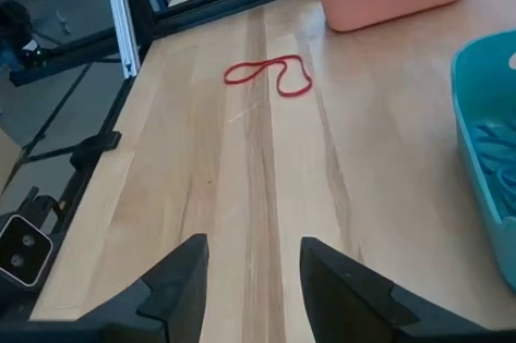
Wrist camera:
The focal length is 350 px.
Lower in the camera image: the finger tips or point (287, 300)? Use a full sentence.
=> Point (287, 300) is lower in the camera image.
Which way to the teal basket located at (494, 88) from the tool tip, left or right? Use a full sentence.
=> From the hand's current position, the teal basket is to the right.
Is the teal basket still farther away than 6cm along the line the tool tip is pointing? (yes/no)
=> yes
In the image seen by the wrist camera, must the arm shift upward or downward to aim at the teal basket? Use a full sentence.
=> To point right at the teal basket, the image-frame shift for the gripper is up.
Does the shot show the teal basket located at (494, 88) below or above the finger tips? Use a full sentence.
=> The teal basket located at (494, 88) appears above the finger tips in the shot.
